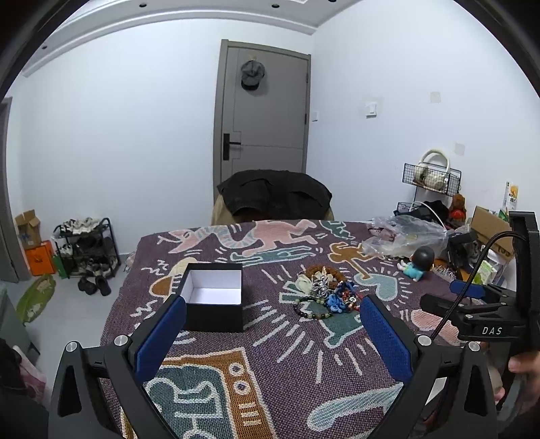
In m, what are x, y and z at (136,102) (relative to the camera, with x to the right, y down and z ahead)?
(-1.129, -1.104, 1.198)

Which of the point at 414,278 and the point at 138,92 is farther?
the point at 138,92

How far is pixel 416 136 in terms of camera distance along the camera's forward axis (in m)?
0.804

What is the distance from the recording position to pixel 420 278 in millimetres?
430

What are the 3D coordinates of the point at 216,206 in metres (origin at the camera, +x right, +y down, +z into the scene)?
(-0.230, -0.116, 0.837)

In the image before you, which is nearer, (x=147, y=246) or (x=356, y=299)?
(x=356, y=299)

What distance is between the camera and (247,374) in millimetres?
225

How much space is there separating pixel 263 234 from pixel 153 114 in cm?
154.0

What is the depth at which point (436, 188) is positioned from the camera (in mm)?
677

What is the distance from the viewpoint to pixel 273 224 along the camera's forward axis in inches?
25.47

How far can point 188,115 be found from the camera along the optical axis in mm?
1423

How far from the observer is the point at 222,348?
264mm

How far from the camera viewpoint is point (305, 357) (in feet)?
0.841

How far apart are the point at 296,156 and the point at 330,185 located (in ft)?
1.657

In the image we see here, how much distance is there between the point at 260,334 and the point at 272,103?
187.1cm

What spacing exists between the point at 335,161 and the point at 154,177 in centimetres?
150.3

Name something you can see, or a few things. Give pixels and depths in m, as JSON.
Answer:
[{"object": "black jacket", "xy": [275, 194], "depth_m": 0.859}]

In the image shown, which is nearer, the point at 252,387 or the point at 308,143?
the point at 252,387
